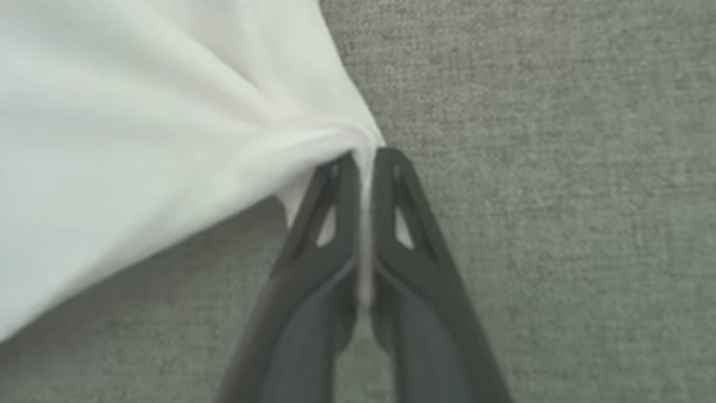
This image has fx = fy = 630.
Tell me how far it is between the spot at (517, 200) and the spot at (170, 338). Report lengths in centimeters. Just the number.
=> 7.5
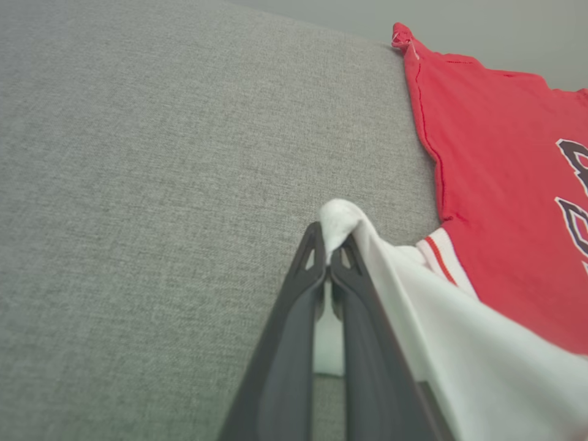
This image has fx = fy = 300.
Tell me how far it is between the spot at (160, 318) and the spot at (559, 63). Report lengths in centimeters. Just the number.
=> 73.8
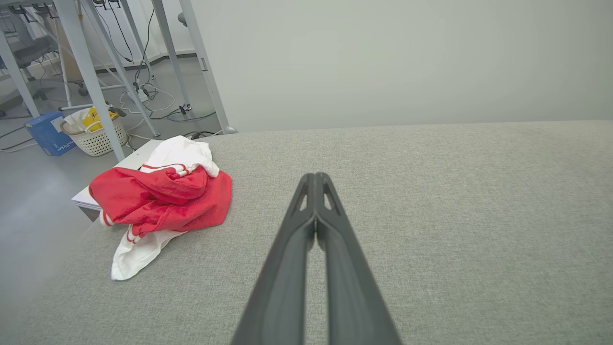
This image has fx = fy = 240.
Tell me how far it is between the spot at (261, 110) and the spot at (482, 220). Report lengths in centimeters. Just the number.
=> 60.7
